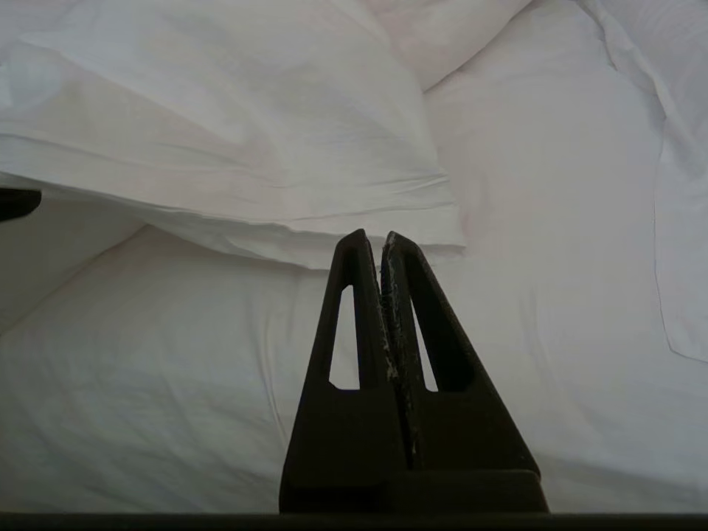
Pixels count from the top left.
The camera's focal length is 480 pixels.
<question>Depth estimate for the point at (x=156, y=506), please.</question>
<answer>around 37.0 cm</answer>
<question>please estimate depth for the point at (x=685, y=352)</question>
<answer>around 31.6 cm</answer>
<question>Work out how far the point at (x=220, y=464) is from the camera's viewpoint.</question>
<answer>around 33.8 cm</answer>
<question>Check the photo: how much farther is the point at (x=506, y=282) than the point at (x=646, y=497)?</question>
<answer>around 7.3 cm</answer>
